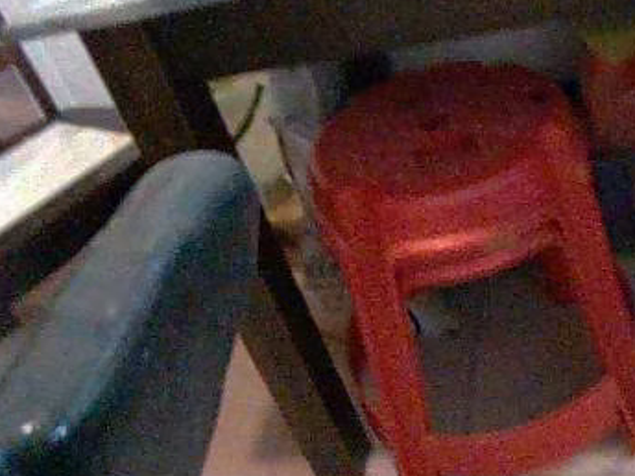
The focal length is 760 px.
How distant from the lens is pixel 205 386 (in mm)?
88

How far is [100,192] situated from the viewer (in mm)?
1022

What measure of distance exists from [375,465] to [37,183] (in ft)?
1.98

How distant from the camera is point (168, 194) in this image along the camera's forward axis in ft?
0.29

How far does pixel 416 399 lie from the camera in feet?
2.78

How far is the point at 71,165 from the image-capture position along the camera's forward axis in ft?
3.62

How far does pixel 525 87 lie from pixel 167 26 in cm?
38.5

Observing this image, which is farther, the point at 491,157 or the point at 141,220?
the point at 491,157

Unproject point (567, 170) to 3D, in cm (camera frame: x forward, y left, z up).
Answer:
(72.4, -24.9, 6.6)

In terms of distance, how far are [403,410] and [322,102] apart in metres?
0.50

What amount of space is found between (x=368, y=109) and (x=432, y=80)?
0.09 meters

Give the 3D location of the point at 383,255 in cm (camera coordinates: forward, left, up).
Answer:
(73.9, -6.5, -1.7)

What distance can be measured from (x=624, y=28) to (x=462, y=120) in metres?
0.39

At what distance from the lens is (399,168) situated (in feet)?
2.48

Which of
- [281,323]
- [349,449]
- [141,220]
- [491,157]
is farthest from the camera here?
[349,449]

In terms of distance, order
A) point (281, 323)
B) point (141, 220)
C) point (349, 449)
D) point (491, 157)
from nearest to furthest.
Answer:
point (141, 220)
point (491, 157)
point (281, 323)
point (349, 449)

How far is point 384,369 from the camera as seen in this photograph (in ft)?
2.74

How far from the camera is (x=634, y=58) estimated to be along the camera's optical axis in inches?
40.04

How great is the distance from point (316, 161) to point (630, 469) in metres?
0.54

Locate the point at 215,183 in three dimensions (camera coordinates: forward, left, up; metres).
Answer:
(0.092, 0.012, 0.007)

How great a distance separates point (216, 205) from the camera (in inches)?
3.49

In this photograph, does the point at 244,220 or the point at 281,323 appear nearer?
the point at 244,220
